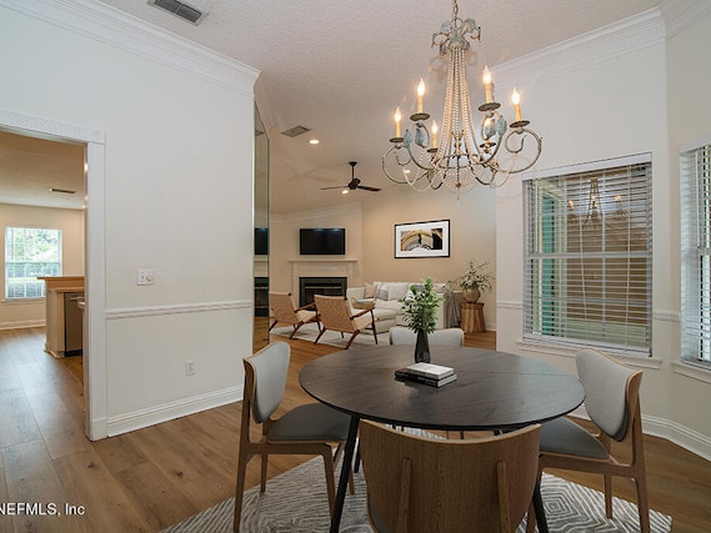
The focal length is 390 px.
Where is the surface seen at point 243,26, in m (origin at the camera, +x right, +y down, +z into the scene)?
(-0.81, -1.71, 2.76)

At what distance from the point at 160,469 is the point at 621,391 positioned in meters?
2.39

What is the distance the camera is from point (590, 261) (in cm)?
310

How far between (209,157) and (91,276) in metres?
1.29

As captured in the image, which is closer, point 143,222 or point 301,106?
point 143,222

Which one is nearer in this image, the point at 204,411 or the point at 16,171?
the point at 204,411

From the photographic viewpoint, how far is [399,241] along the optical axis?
889 cm

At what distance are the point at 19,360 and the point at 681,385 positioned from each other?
6957 mm

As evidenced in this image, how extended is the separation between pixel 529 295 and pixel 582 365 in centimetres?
150

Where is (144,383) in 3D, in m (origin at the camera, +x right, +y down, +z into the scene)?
(-1.57, 0.87, 2.84)

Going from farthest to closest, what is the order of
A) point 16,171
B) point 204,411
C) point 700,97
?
point 16,171 > point 204,411 > point 700,97

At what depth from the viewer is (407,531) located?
1.03m

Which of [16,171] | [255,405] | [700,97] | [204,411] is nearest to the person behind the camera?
[255,405]

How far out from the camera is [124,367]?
275cm

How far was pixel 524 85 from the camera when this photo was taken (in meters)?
3.33

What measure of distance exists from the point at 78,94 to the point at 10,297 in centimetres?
755

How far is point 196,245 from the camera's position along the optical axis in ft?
10.3

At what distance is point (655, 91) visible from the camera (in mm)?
2782

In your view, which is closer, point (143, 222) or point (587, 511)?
point (587, 511)

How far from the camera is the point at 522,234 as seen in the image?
3335mm

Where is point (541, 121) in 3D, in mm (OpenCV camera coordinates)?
(1505, -1178, 3237)

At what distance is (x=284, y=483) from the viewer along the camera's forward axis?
212 cm

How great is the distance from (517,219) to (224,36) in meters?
2.73
